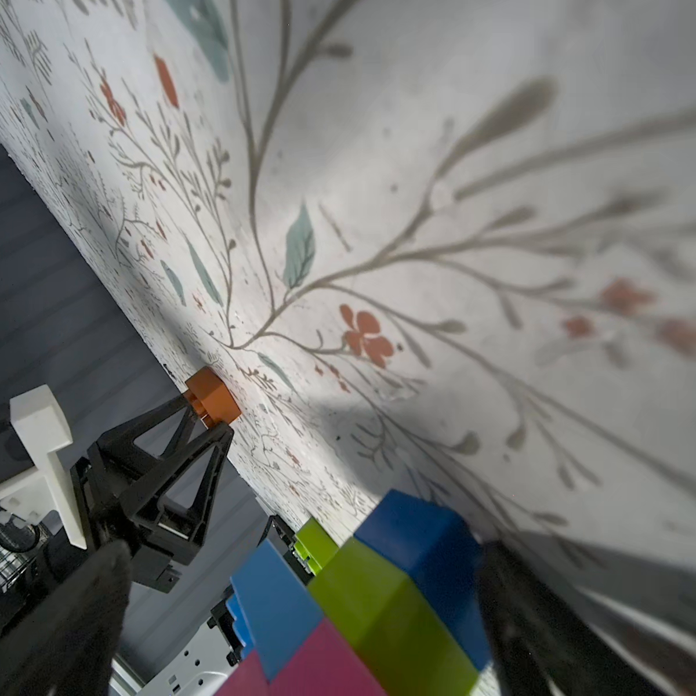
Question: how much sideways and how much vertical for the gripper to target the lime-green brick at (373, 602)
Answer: right by 1.5 cm and down by 0.5 cm

